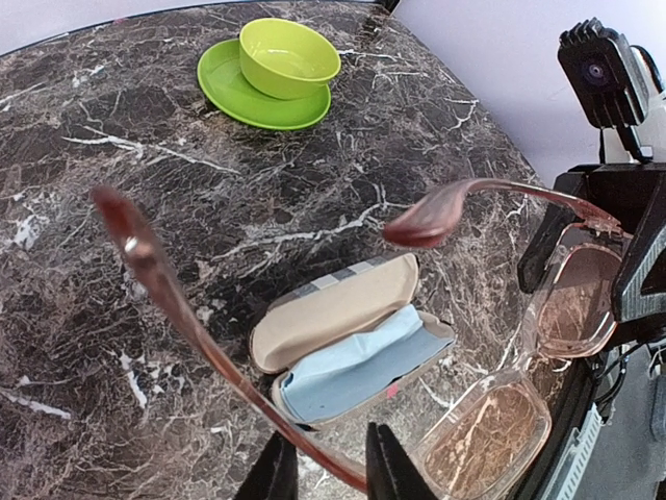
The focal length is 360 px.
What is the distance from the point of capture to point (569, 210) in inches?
5.76

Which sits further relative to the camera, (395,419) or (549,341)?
(395,419)

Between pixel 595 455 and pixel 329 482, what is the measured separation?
0.43 metres

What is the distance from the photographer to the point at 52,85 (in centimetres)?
26.1

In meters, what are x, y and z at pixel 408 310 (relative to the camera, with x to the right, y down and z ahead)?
(0.072, 0.051, 0.298)

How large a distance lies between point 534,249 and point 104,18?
20.13 inches

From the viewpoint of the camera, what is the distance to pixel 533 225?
0.49 meters

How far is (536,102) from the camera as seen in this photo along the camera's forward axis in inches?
21.94

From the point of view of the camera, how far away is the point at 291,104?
364 millimetres

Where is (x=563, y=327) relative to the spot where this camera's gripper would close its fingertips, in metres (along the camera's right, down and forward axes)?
(0.097, -0.022, 0.031)

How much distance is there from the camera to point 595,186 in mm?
156

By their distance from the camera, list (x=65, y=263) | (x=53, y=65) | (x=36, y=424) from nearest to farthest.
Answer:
(x=36, y=424)
(x=65, y=263)
(x=53, y=65)

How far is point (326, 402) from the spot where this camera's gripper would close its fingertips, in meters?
0.15

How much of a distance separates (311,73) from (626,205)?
0.34 meters

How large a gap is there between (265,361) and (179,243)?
112mm

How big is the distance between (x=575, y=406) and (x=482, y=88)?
23.63 inches

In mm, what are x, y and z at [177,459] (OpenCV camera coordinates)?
(-98, 139, 197)

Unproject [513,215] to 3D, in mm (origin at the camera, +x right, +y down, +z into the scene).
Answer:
(279, -53, 474)

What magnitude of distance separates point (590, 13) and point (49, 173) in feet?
2.65

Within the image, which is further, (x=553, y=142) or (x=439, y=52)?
(x=439, y=52)

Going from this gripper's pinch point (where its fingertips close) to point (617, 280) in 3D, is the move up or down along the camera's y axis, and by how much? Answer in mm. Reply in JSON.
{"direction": "up", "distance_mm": 43}

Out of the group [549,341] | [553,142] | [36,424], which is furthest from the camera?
[553,142]

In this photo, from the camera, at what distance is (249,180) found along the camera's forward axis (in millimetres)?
311

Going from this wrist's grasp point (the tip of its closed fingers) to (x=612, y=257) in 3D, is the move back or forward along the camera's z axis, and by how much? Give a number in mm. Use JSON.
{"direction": "forward", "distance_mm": 28}

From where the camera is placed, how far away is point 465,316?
1.153 ft

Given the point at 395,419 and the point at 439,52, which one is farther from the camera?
the point at 439,52

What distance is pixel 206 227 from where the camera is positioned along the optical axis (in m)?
0.28
